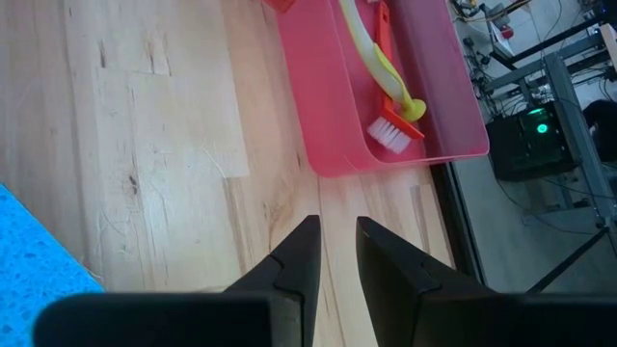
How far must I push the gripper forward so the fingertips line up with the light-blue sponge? about 14 mm
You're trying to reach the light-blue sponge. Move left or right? left
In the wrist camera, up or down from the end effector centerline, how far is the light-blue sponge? down by 33 mm
